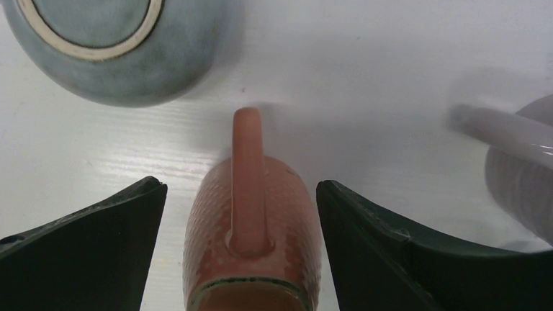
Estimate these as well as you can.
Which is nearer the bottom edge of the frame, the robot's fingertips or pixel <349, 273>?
Pixel <349, 273> is closer to the bottom edge than the robot's fingertips.
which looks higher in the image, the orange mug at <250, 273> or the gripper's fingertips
In the image, the gripper's fingertips appear higher than the orange mug at <250, 273>.
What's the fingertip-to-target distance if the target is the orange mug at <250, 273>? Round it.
Estimated at 5 centimetres.
